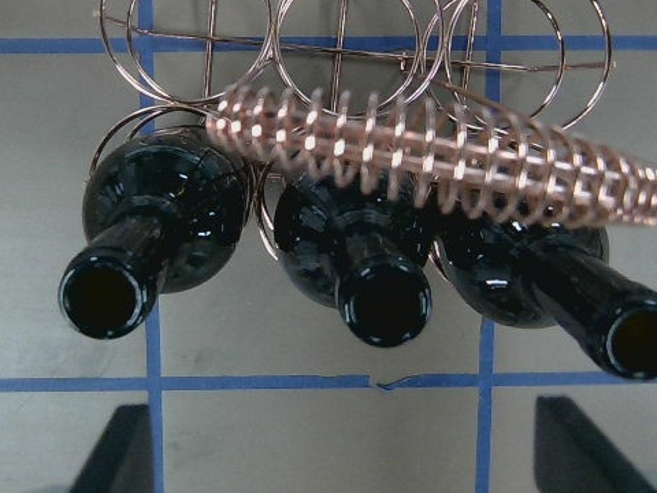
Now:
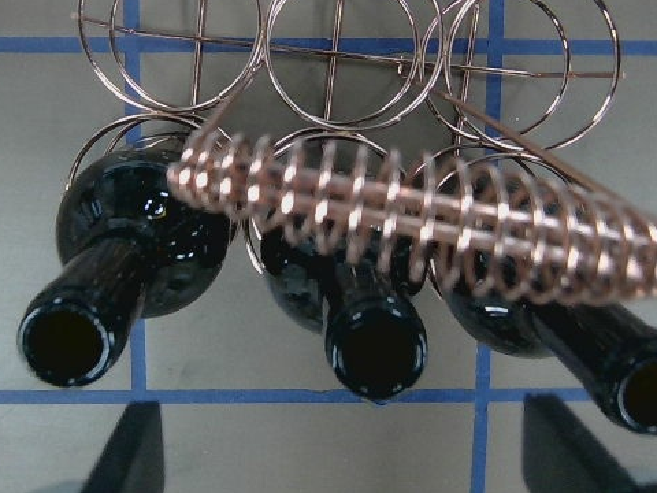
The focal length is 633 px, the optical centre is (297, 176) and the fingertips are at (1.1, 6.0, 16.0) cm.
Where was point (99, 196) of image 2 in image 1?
[122, 178]
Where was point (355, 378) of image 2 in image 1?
[366, 329]
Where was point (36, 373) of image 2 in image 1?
[75, 328]
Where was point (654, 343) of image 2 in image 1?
[640, 295]
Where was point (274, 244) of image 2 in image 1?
[287, 221]
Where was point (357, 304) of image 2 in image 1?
[367, 262]
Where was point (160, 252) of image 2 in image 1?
[182, 228]
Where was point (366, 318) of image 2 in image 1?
[376, 272]
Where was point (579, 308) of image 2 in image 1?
[570, 267]
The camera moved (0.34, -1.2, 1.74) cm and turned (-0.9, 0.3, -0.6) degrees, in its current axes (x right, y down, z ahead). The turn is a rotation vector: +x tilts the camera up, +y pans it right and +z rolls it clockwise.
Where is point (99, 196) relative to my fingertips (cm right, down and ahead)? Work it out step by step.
Same point in image 1: (122, 178)
Lens distortion: small
With the camera's turn undone = (122, 178) rotated by (0.9, -0.3, 0.6) degrees = (118, 166)
Parallax in y = 166 - 196 = -30 px
Pixels from centre = 166 - 176 = -10 px
Depth = (focal length * move down - pixels from centre * move ahead) / parallax = (633 * (-1.2) - (-10) * 1.74) / (-30) = (-759.6 - (-17.4)) / (-30) = -742.2 / (-30) = 24.7 cm
Right of the camera = (x - centre x) * depth / focal length = (99 - 297) * 24.7 / 633 = -7.7 cm
Down from the camera = (y - centre y) * depth / focal length = (196 - 176) * 24.7 / 633 = 0.8 cm
Offset = (right, down, depth) - fingertips = (-7.7, 0.8, 24.7) - (1.1, 6.0, 16.0) = (-8.8, -5.2, 8.7) cm
Between the fingers? no
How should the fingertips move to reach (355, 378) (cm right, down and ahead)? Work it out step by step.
Same point in image 1: (366, 329)
Lens distortion: small
With the camera's turn undone = (366, 329) rotated by (0.9, -0.3, 0.6) degrees = (361, 319)
Parallax in y = 319 - 378 = -59 px
Pixels from centre = 319 - 176 = 143 px
Depth = (focal length * move down - pixels from centre * move ahead) / parallax = (633 * (-1.2) - 143 * 1.74) / (-59) = (-759.6 - 248.82) / (-59) = -1008.42 / (-59) = 17.1 cm
Right of the camera = (x - centre x) * depth / focal length = (355 - 297) * 17.1 / 633 = 1.6 cm
Down from the camera = (y - centre y) * depth / focal length = (378 - 176) * 17.1 / 633 = 5.5 cm
Offset = (right, down, depth) - fingertips = (1.6, 5.5, 17.1) - (1.1, 6.0, 16.0) = (0.5, -0.5, 1.1) cm
Between the fingers? maybe
